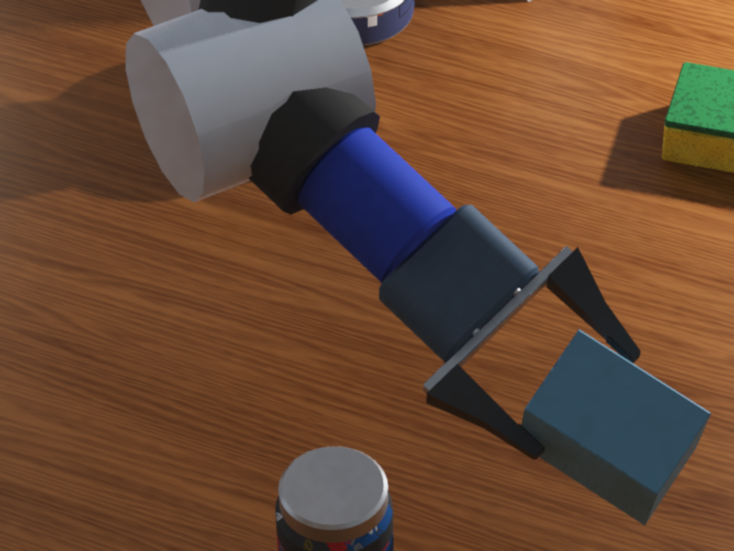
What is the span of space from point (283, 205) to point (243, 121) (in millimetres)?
59

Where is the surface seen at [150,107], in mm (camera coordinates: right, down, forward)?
(-130, -100, 1584)

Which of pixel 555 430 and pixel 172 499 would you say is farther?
pixel 172 499

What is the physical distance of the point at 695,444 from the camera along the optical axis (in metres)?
1.529

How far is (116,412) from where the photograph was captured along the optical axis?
1.678 m

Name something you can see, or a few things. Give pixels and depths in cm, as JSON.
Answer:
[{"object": "block", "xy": [613, 426], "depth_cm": 147.7}]

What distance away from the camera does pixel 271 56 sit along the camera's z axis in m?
1.537

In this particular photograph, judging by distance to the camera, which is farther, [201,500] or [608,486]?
[201,500]

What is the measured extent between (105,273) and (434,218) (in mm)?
322

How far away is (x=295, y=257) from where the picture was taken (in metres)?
1.774

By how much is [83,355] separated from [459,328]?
1.006 ft

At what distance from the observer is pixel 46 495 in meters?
1.630

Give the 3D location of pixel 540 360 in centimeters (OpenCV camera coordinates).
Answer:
(11.2, 5.5, 170.3)

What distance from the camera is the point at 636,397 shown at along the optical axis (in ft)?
4.863

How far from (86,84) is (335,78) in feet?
1.308

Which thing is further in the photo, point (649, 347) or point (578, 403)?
point (649, 347)

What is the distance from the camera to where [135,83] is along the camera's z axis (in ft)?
5.223

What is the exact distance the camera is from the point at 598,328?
5.032ft
